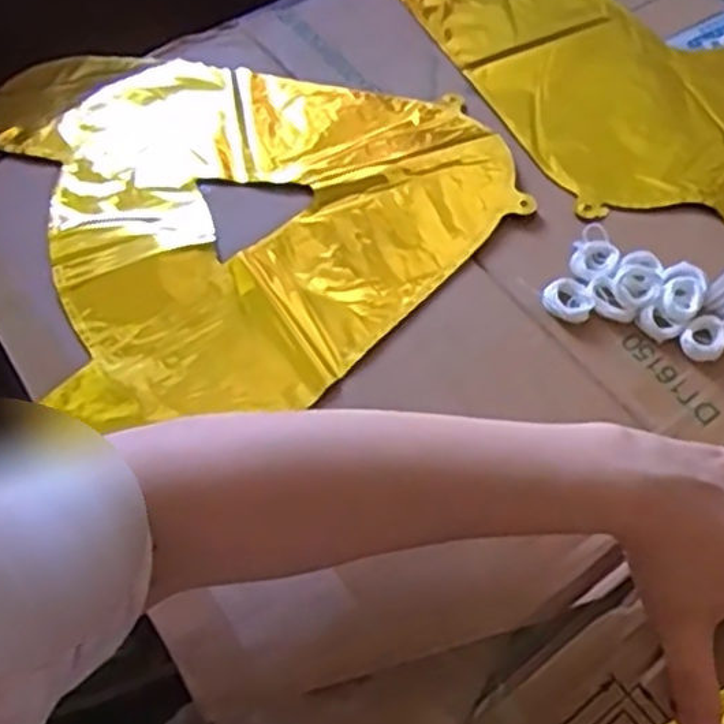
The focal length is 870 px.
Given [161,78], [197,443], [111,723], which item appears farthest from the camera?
[111,723]

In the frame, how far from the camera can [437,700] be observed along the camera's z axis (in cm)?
39.8

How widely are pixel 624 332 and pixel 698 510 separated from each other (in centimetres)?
13.3

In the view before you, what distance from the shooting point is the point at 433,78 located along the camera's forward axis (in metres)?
0.620

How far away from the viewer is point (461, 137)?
1.867 ft

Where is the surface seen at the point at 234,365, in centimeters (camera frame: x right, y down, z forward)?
(-6.9, 0.1, 48.1)

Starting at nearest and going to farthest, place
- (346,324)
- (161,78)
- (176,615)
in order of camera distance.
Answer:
(176,615) < (346,324) < (161,78)

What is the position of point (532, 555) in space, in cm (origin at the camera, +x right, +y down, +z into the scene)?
(8.1, 9.1, 42.1)

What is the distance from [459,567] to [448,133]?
293mm

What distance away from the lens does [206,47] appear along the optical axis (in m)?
0.646

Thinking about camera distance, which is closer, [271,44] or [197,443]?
[197,443]

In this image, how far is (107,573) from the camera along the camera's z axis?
0.378m

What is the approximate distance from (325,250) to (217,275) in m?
0.066

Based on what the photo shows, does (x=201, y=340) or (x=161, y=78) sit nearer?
(x=201, y=340)

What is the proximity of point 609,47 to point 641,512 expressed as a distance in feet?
1.286

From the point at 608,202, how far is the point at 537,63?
0.140 m

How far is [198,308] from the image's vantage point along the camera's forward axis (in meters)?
0.507

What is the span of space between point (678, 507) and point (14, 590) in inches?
10.87

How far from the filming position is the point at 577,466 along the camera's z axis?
365 mm

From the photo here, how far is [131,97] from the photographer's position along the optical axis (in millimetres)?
610

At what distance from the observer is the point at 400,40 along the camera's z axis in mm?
637

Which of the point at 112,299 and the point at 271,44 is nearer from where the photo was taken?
the point at 112,299

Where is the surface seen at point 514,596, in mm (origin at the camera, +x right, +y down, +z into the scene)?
(71, 108, 414)
